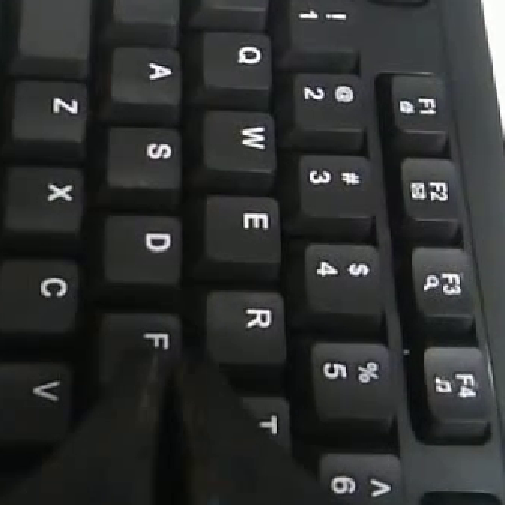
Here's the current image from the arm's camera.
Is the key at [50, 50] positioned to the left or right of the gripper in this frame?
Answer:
left
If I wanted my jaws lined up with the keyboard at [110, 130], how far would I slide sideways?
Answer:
0.010 metres left
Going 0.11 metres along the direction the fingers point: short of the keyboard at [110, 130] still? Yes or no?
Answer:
no
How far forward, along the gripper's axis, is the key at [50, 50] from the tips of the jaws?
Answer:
about 0.054 metres
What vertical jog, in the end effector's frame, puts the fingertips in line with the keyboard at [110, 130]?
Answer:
0.042 metres up
